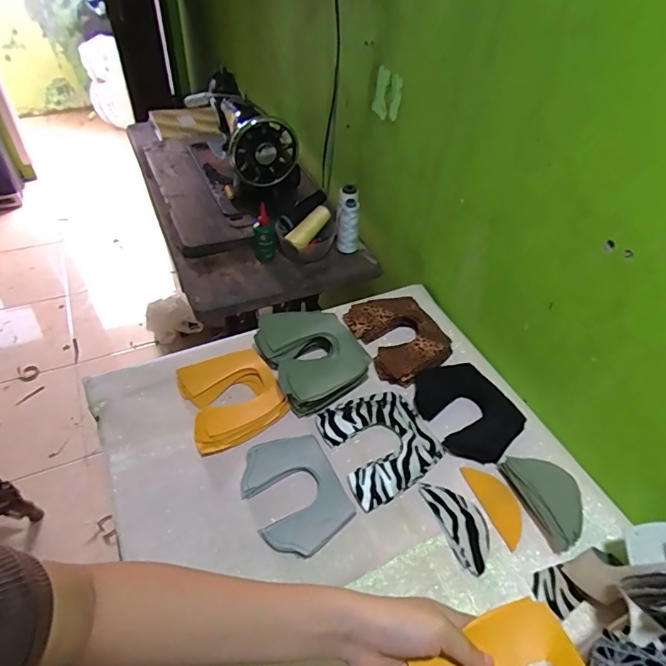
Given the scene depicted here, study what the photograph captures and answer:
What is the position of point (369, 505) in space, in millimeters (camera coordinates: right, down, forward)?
(47, 221, 593)

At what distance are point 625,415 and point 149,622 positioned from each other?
1.853 feet

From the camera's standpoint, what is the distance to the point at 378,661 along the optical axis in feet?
1.126

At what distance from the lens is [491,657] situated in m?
0.345

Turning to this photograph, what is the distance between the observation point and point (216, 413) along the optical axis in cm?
68.4

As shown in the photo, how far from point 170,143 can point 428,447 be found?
3.489 feet

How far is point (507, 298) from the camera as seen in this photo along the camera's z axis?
70.4cm

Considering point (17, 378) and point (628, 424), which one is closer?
point (628, 424)

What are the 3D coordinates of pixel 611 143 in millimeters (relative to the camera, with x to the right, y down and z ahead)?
(303, -206, 503)

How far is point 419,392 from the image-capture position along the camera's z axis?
0.724 m

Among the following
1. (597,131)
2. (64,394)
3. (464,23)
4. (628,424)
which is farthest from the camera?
(64,394)

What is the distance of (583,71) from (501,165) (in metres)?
0.157

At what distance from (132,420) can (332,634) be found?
1.488 ft

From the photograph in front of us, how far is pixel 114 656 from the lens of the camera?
1.032 feet

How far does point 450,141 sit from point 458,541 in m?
0.580

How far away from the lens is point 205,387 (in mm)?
712

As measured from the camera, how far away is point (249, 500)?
0.597 m

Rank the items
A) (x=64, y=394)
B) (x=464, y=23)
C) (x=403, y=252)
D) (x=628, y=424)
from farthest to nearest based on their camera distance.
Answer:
(x=64, y=394) → (x=403, y=252) → (x=464, y=23) → (x=628, y=424)

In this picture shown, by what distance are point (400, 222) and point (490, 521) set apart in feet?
1.902

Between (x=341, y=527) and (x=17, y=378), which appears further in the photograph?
(x=17, y=378)

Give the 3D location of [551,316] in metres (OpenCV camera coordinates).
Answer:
(0.303, -0.022, 0.641)

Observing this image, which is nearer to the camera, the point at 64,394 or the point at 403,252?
the point at 403,252

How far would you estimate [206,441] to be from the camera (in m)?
0.643
